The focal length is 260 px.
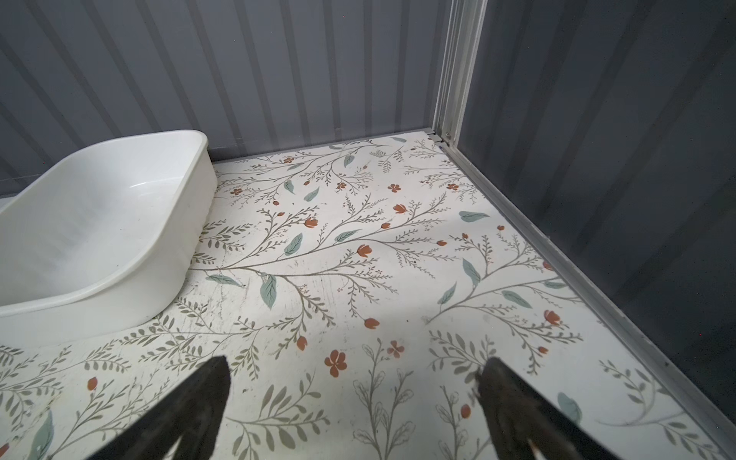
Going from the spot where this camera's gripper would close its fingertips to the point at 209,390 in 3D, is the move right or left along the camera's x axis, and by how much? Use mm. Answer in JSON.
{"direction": "left", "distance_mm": 45}

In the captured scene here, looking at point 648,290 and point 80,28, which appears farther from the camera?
point 80,28

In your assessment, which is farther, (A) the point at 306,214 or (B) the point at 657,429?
(A) the point at 306,214

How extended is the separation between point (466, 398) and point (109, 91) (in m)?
0.54

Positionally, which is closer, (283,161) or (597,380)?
(597,380)

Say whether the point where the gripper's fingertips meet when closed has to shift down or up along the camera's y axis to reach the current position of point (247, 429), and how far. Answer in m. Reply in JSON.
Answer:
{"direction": "down", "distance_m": 0.074}

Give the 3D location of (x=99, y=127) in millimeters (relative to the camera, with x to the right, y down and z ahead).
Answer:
(-381, -136, 384)

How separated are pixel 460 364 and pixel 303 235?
7.36 inches

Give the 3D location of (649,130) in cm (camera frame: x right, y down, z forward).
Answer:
(23.7, -7.0, 20.7)

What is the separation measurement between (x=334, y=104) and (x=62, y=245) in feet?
1.25

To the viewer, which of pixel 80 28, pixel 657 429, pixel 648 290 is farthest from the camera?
pixel 80 28

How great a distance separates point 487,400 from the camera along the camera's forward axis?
8.9cm

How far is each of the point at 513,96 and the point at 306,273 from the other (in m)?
0.33

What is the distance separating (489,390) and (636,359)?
187 mm

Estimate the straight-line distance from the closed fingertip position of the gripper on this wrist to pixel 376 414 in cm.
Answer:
10.1

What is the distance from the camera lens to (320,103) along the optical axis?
42.9 cm

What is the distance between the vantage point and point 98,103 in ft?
1.20

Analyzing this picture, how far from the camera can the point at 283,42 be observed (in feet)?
1.20

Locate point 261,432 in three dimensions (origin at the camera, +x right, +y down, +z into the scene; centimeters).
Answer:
(-5.9, 12.5, 16.5)

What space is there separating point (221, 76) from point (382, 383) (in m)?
0.42

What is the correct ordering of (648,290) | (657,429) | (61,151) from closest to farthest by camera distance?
(657,429)
(648,290)
(61,151)

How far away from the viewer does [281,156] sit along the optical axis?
0.41 metres

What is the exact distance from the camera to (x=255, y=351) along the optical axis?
0.662 feet

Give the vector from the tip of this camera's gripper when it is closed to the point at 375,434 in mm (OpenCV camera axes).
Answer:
(14, 73, 68)

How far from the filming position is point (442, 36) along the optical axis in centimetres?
40.3

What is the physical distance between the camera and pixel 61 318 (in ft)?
0.59

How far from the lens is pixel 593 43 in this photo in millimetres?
235
